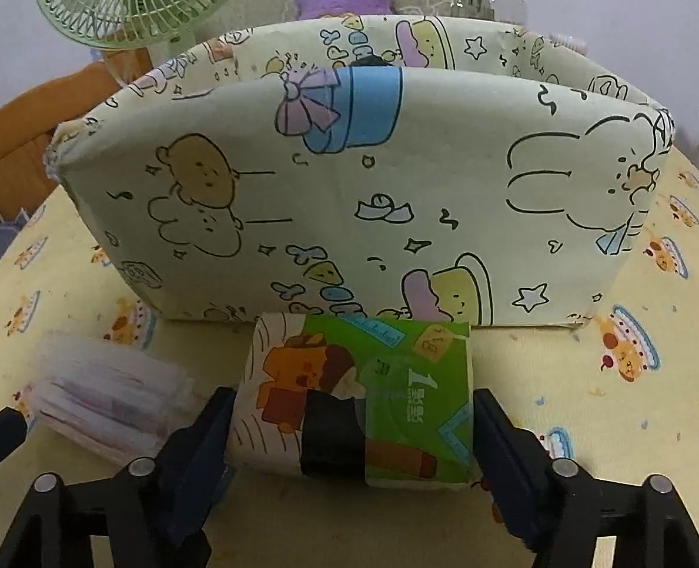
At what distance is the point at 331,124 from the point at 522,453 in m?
0.090

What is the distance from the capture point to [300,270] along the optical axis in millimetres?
116

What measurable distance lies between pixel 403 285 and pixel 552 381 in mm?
70

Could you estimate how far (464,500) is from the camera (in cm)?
9.6

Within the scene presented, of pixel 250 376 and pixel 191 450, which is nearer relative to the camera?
pixel 191 450

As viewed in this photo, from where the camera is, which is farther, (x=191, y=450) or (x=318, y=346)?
(x=318, y=346)

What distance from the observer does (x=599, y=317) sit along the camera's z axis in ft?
0.444

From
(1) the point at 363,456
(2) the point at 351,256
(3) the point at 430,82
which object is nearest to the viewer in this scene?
(3) the point at 430,82

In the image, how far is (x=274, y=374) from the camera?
0.346ft

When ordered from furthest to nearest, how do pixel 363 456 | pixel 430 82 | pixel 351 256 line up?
pixel 351 256 → pixel 363 456 → pixel 430 82

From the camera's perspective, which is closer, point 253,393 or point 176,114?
point 176,114

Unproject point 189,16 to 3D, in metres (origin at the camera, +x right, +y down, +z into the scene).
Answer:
(-0.151, -0.255, 0.249)

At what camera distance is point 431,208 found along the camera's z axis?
93 millimetres

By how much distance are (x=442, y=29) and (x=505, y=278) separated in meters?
0.157

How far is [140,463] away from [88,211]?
0.081m

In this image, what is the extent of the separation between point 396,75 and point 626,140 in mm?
61

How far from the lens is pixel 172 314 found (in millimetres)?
144

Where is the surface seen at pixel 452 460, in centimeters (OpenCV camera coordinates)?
(2.7, 4.7, 8.5)

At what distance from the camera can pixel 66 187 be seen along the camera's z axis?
0.287ft

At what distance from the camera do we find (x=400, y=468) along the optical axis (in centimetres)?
8.6

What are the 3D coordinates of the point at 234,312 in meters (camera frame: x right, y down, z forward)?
(-0.045, 0.011, 0.136)

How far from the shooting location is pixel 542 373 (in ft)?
0.402

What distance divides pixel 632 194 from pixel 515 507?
0.090 metres
